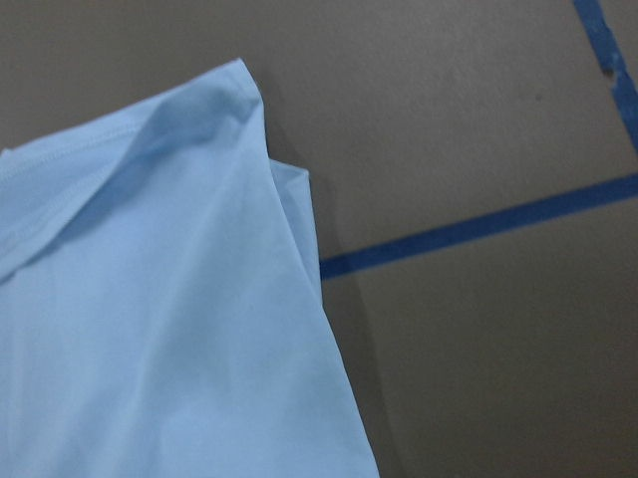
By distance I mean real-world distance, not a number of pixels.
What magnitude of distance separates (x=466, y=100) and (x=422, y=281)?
0.09 meters

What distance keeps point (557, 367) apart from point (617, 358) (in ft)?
0.07

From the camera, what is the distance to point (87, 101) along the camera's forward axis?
0.28m

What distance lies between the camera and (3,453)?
0.798 feet

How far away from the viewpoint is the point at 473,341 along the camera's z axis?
0.20m

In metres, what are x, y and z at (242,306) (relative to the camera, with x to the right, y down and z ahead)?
(-0.037, 0.033, 0.221)

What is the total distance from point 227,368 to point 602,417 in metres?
0.16

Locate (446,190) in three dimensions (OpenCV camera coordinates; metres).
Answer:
(0.058, -0.022, 0.213)

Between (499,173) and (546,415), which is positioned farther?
(499,173)

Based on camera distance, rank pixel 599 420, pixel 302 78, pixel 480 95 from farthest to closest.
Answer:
pixel 302 78 > pixel 480 95 > pixel 599 420

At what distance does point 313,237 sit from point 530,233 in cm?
9.7

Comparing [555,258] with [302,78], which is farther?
[302,78]

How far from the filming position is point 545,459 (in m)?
0.18

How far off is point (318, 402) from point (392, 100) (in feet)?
0.48

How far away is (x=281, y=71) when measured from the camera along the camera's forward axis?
246mm

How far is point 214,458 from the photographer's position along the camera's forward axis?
211 millimetres

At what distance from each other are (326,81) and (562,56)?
0.11m

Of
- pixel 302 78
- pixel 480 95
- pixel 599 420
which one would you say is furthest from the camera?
pixel 302 78

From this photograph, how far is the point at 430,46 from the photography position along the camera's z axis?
0.23m

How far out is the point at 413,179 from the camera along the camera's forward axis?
0.715ft

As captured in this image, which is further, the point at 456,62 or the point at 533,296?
the point at 456,62

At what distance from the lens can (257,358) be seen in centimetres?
21.5

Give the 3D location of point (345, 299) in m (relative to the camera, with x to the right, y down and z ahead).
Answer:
(0.012, 0.029, 0.216)
